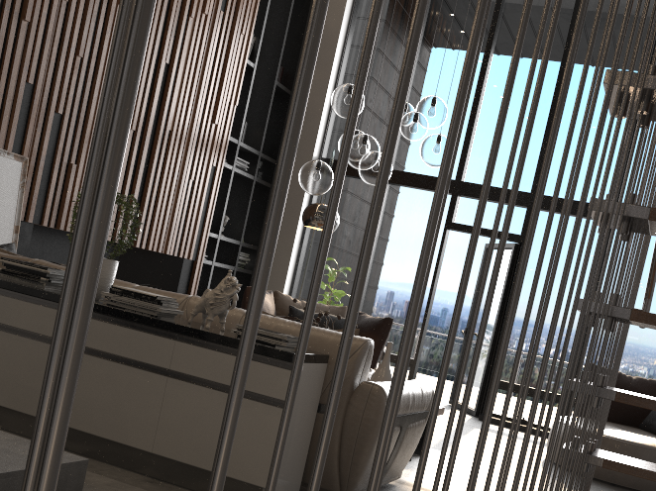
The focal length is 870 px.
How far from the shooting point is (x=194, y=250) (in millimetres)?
8767

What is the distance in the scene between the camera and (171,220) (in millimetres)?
8292

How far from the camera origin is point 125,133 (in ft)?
0.88

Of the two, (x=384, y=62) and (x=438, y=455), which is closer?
(x=438, y=455)

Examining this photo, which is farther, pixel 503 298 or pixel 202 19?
pixel 503 298

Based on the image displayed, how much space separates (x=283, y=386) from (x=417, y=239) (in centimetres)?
646

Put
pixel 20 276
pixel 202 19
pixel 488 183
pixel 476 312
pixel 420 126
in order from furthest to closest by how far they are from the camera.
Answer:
pixel 202 19 → pixel 420 126 → pixel 20 276 → pixel 476 312 → pixel 488 183

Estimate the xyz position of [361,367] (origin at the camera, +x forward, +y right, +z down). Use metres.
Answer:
(4.00, 0.15, 0.57)

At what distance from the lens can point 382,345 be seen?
790 centimetres

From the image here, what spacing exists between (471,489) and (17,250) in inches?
243

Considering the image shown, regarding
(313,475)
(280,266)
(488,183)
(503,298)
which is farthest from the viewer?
(280,266)

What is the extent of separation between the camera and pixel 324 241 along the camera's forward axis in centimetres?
55

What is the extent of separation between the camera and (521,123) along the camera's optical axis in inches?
39.5

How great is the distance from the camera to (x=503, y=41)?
9874 mm

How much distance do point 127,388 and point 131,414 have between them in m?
0.12

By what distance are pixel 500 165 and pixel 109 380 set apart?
6607 millimetres

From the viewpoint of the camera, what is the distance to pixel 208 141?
8.65 meters

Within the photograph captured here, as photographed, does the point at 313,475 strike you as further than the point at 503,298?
No

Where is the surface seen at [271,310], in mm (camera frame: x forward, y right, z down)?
(8077, -528, 606)

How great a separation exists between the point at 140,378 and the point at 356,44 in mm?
7362

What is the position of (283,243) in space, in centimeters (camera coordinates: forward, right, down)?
(1025, -51, -2)

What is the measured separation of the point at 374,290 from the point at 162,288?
8.56 feet

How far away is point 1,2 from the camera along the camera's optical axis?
19.9 feet
